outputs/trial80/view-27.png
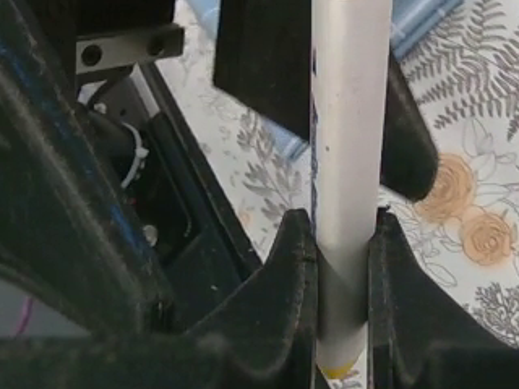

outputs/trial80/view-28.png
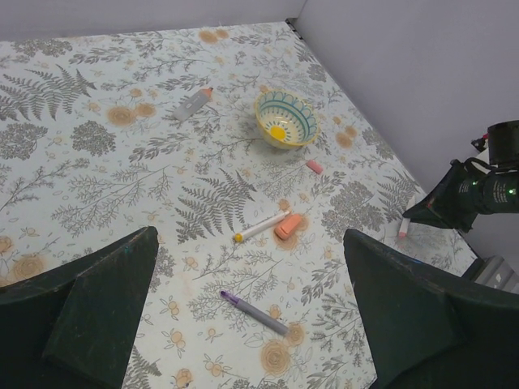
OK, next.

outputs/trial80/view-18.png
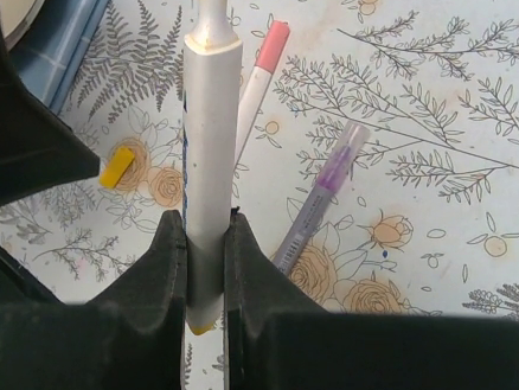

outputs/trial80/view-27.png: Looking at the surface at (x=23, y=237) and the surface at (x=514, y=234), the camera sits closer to the surface at (x=23, y=237).
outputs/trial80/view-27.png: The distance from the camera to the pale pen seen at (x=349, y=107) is 10.0 cm.
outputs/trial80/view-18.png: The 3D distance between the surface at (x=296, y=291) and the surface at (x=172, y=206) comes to 22.6 cm.
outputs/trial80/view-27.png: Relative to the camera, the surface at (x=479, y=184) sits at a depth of 32.7 cm.
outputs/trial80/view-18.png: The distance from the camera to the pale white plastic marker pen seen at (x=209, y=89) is 9.5 cm.
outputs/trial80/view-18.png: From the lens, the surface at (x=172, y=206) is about 30.6 cm away.
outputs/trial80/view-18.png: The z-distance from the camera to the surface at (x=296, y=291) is 9.0 cm.
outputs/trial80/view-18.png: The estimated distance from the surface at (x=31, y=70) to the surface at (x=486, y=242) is 35.4 cm.
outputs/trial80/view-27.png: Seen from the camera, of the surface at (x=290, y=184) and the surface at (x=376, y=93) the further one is the surface at (x=290, y=184).
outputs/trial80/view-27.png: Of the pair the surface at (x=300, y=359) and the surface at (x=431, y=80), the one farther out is the surface at (x=431, y=80).
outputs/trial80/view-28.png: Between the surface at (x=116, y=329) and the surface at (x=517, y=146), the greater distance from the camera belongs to the surface at (x=517, y=146).
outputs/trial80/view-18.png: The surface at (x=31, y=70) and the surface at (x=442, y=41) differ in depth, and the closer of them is the surface at (x=442, y=41).
